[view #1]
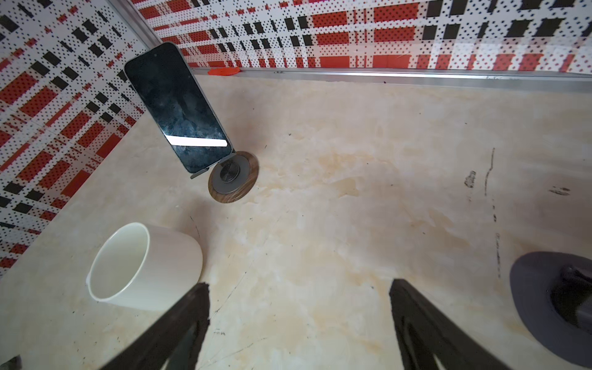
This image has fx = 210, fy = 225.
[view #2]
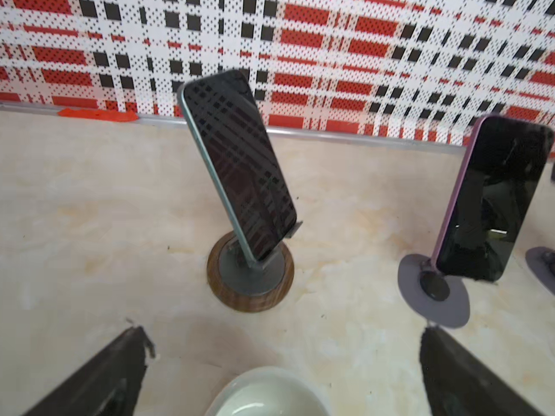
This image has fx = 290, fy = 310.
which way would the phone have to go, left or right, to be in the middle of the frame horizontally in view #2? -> left
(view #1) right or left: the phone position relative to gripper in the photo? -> left
